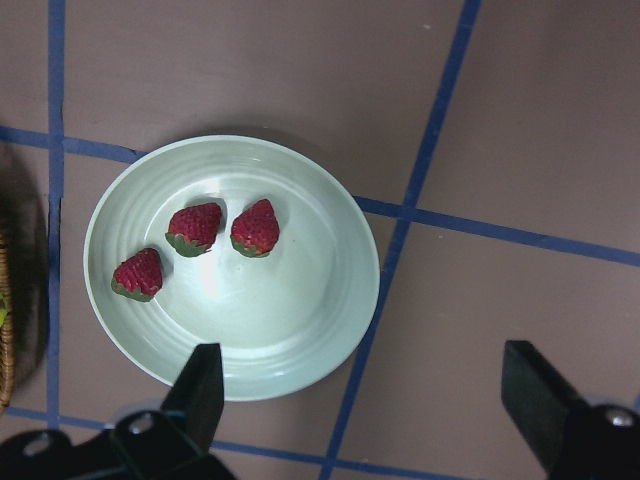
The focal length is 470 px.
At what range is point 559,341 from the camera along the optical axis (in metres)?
0.36

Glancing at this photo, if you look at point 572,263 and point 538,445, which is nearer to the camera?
point 538,445

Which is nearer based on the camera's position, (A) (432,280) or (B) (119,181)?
(B) (119,181)

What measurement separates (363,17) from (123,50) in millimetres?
148

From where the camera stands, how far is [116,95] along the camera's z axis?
0.30 meters

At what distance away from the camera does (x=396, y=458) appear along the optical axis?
1.345 feet

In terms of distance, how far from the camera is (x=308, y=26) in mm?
280

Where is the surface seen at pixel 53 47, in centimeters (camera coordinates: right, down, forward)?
(-16.8, -11.7, 28.6)

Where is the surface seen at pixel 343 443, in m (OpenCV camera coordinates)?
(0.013, 0.177, 0.403)

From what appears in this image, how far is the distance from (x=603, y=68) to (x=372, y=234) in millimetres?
176

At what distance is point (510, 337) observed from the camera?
0.36 meters

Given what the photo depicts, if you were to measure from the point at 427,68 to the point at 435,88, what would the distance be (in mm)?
13

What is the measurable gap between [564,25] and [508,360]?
0.23 metres

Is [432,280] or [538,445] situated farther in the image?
[432,280]

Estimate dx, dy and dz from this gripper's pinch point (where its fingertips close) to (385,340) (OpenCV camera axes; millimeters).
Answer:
(33, 41, 205)

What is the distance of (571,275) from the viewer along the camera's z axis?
34.3 centimetres

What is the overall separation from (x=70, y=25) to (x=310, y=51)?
5.73 inches

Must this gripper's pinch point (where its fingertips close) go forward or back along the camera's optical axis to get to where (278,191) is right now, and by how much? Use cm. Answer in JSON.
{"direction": "forward", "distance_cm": 15.3}

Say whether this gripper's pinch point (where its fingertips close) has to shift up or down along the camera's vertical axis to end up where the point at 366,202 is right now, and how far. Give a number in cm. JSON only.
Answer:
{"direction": "up", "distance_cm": 6.4}

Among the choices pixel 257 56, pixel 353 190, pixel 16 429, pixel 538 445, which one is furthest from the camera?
pixel 16 429

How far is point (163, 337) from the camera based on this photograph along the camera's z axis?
1.142 feet

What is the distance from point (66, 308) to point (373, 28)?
0.30 meters

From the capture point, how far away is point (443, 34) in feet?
0.92

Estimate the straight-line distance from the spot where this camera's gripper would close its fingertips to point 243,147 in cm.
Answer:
17.3

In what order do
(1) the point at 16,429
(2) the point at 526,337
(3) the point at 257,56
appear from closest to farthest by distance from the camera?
(3) the point at 257,56 < (2) the point at 526,337 < (1) the point at 16,429

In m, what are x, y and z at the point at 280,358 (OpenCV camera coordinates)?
(-0.036, 0.091, 0.355)

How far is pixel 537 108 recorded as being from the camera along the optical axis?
11.73 inches
